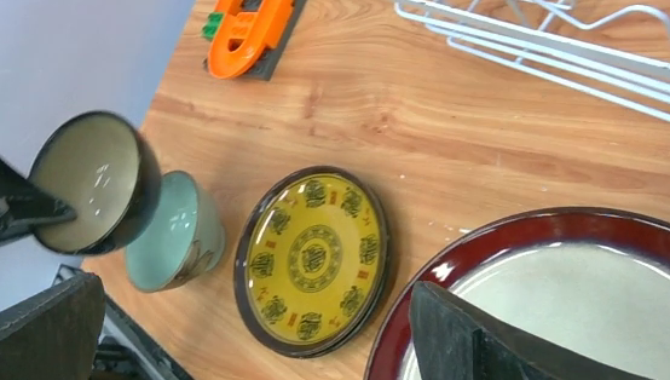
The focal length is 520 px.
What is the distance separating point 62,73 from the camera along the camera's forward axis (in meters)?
0.659

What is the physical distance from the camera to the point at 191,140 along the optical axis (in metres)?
0.610

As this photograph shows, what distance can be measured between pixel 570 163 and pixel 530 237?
73mm

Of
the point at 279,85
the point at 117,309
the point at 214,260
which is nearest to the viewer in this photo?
the point at 214,260

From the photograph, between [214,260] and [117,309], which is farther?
[117,309]

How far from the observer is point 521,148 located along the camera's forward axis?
35.4 cm

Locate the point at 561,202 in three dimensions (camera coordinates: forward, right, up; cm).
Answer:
(32.6, 13.4, -0.8)

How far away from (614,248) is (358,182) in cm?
18.3

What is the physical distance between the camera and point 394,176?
0.408m

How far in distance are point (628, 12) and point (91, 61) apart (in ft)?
2.009

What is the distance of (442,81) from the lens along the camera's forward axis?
1.355ft

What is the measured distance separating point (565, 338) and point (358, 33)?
0.330 meters

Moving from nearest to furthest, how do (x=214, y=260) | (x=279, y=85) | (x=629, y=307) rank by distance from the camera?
(x=629, y=307), (x=214, y=260), (x=279, y=85)

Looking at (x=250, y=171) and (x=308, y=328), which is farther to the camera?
(x=250, y=171)

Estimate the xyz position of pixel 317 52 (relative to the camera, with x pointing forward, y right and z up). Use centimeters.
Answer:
(52.0, -1.9, 13.4)

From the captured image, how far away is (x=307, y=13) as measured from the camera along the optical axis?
0.552 m

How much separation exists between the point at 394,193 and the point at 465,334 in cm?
29.8

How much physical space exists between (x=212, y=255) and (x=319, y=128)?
0.154 m

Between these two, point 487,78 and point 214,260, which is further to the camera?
point 214,260

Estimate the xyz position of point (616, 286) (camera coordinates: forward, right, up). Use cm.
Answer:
(25.1, 12.8, -4.5)

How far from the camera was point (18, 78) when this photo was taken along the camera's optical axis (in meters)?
0.625

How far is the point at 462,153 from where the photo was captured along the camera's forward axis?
0.380 meters

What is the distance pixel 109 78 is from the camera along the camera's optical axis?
701 millimetres
